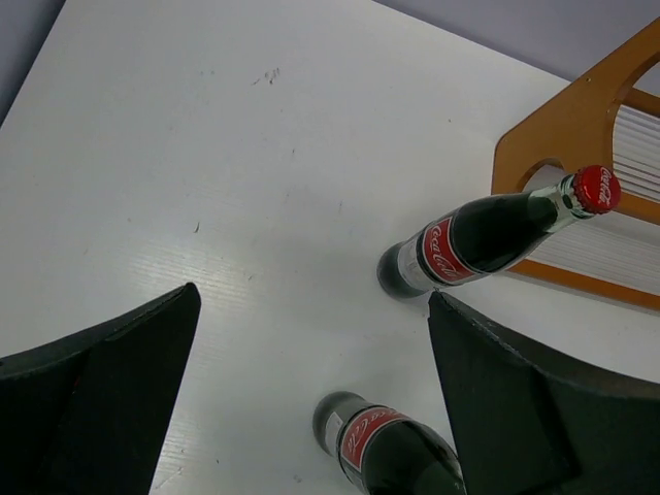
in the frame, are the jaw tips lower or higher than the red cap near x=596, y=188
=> lower
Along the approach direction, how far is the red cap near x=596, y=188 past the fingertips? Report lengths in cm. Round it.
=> 8
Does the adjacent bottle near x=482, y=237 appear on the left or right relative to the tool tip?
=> right
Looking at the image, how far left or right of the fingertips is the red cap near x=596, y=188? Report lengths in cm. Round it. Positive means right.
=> 15
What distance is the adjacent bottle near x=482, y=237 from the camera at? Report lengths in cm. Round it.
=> 29
